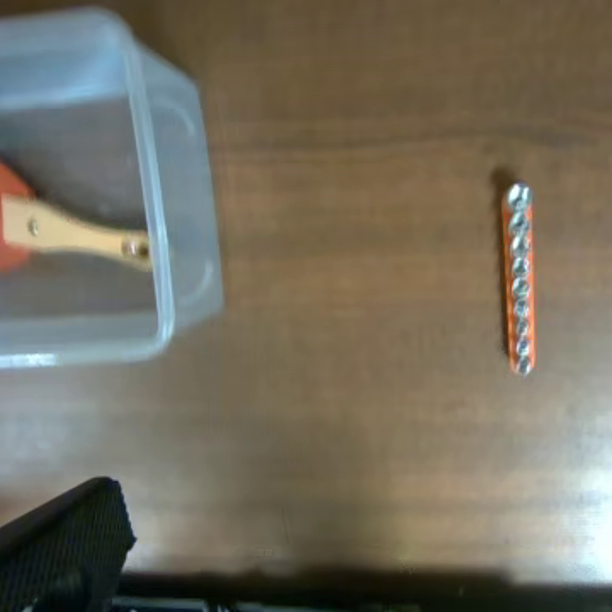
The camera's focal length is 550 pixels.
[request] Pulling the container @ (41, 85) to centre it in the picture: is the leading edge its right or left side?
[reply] right
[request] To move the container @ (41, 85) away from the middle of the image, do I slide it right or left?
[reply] left
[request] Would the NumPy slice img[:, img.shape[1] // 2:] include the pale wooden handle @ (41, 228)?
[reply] no
